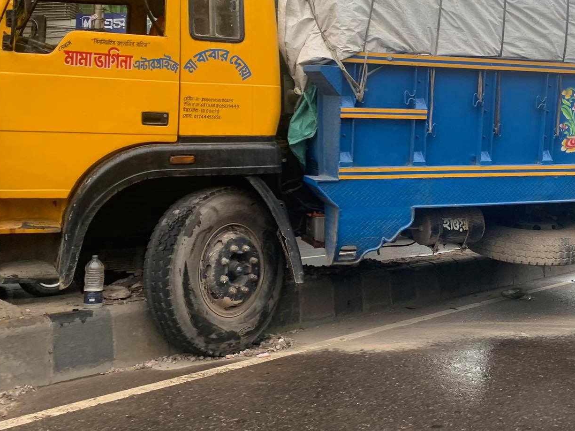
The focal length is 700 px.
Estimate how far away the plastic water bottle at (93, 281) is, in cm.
474.2
